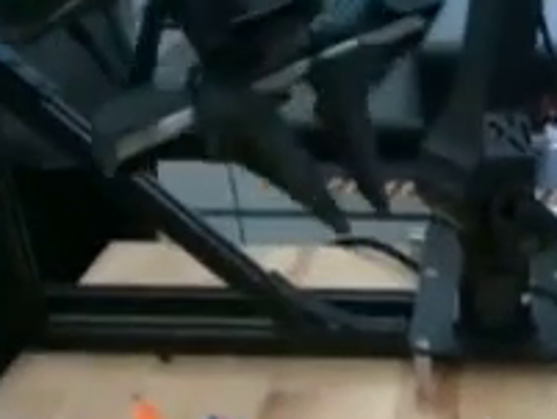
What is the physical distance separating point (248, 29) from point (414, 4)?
0.279ft

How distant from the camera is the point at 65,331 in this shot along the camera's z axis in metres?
0.73

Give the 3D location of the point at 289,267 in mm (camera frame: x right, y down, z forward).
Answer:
(13, 52, 812)

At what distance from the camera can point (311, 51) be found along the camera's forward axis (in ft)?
1.44

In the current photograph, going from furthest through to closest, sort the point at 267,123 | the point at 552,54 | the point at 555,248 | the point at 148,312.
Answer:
the point at 552,54 > the point at 148,312 > the point at 555,248 > the point at 267,123

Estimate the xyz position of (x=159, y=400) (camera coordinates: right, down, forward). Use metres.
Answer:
(-0.081, 0.135, 0.656)

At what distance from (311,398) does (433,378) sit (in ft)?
0.29

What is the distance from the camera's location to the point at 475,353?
64.0cm

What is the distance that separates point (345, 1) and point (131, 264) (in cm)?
44.8

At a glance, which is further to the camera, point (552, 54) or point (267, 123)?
point (552, 54)

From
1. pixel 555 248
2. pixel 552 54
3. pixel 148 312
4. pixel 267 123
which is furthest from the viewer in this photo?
pixel 552 54

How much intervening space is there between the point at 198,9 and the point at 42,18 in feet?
0.25

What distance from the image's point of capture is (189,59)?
441mm

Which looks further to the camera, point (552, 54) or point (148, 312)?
point (552, 54)

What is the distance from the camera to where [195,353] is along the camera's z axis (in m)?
0.70

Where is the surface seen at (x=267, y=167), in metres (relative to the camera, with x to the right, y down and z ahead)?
(-0.003, -0.019, 0.441)

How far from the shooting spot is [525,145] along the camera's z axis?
0.60m

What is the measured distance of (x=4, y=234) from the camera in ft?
2.29

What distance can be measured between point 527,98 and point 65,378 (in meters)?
0.39

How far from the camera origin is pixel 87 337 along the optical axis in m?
0.72

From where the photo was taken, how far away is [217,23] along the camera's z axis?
41.0 cm

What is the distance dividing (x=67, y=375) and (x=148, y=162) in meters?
0.30
